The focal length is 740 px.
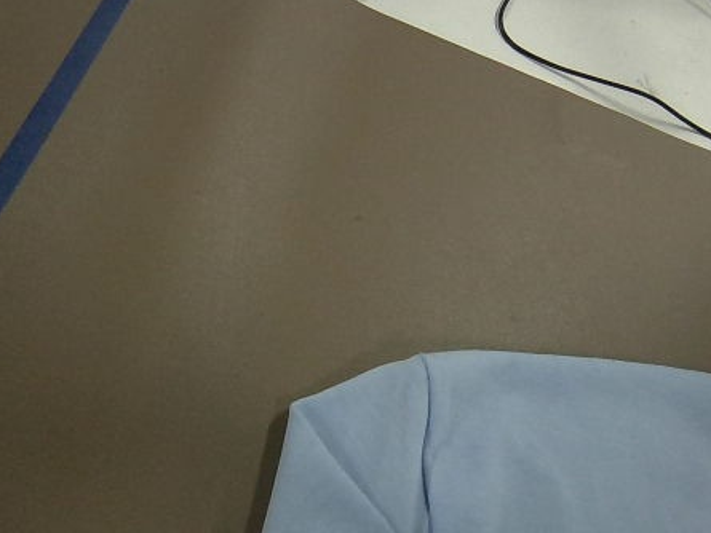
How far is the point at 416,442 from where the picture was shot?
0.247 metres

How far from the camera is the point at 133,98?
27.8 centimetres

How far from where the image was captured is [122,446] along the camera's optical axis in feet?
0.717

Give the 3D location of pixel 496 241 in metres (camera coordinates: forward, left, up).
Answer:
(0.303, -0.057, 0.010)

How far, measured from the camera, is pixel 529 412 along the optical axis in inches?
10.58

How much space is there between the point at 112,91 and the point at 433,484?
0.182 meters

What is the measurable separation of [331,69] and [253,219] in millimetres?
88

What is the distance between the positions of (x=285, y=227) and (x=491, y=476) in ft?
0.369

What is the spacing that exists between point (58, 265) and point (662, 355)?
231 millimetres

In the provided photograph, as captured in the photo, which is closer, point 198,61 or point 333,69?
point 198,61

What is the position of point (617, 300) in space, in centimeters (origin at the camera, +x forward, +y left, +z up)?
(30.9, -10.7, -1.4)

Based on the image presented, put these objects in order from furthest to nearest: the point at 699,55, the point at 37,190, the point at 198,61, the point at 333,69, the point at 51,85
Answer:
the point at 699,55 > the point at 333,69 > the point at 198,61 > the point at 51,85 > the point at 37,190

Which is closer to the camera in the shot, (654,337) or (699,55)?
(654,337)

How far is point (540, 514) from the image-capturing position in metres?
0.252

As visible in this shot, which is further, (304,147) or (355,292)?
(304,147)

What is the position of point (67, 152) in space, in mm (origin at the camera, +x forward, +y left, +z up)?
(258, 101, 40)

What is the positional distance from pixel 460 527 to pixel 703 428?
0.372 feet

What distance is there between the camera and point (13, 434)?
0.689 ft

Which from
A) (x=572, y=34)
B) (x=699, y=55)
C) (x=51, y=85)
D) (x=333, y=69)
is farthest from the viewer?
(x=699, y=55)

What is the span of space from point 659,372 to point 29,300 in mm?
232

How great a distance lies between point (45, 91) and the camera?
10.49 inches

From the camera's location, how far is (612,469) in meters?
0.269

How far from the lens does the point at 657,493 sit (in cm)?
27.1
